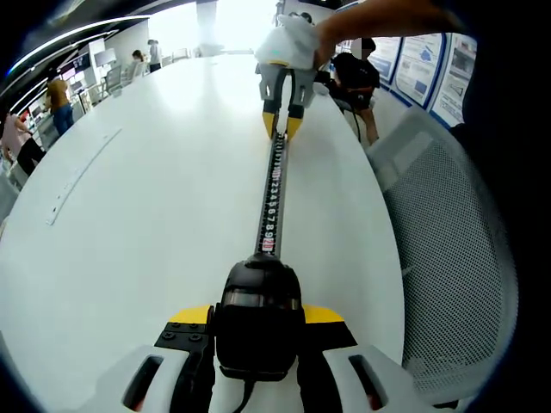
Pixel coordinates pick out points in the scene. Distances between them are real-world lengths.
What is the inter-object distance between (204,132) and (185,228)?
209mm

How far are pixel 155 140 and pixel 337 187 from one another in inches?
13.44

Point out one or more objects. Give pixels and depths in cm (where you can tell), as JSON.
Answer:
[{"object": "black tape measure case", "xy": [258, 318], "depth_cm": 7.6}, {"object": "grey mesh chair", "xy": [457, 257]}]

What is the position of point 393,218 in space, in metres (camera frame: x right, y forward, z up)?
(0.216, 0.256, 0.000)

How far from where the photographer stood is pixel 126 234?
180 mm

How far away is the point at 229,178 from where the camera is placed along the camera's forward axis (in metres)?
0.240

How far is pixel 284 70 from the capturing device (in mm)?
210

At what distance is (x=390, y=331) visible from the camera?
0.463ft

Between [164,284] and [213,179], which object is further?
[213,179]

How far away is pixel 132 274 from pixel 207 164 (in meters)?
0.183

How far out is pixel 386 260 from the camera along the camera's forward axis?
0.191 meters

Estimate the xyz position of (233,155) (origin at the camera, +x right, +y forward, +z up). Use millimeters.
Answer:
(-49, 269, 98)

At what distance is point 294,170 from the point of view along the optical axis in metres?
0.260

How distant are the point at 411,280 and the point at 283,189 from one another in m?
0.225

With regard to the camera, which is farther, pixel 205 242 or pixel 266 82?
pixel 266 82

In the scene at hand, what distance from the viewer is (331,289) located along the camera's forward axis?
169mm

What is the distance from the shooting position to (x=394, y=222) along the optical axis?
250 mm
